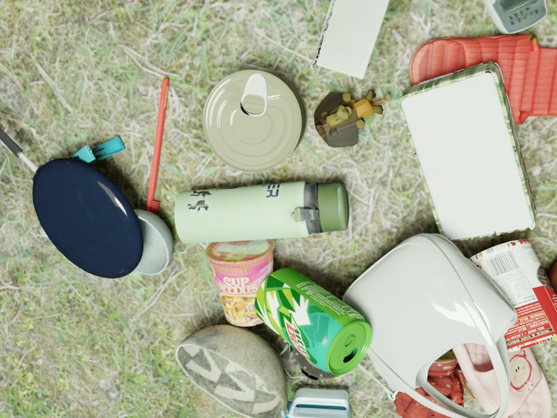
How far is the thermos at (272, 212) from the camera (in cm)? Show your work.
Edge pixels: (173, 218), (349, 205)
Physical size across the view: about 23.9 cm
Apparent size = sqrt((349 - 173)^2 + (218 - 205)^2) = 176 px
Focal length: about 530 px
Distance from the camera = focal length * physical size / apparent size = 530 * 23.9 / 176 = 72.0 cm
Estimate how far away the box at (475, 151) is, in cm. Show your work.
Edge pixels: (447, 74), (488, 236)
Physical size across the view: about 20.1 cm
Apparent size = sqrt((488 - 447)^2 + (236 - 74)^2) = 167 px
Distance from the camera = focal length * physical size / apparent size = 530 * 20.1 / 167 = 63.8 cm
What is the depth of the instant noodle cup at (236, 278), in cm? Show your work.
Edge pixels: (240, 241), (240, 326)
Physical size across the view: about 12.0 cm
Apparent size = 326 - 241 = 85 px
Distance from the camera = focal length * physical size / apparent size = 530 * 12.0 / 85 = 74.8 cm
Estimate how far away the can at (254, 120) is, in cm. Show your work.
Edge pixels: (202, 120), (306, 120)
Physical size across the view: about 13.7 cm
Apparent size = 306 - 202 = 104 px
Distance from the camera = focal length * physical size / apparent size = 530 * 13.7 / 104 = 69.8 cm
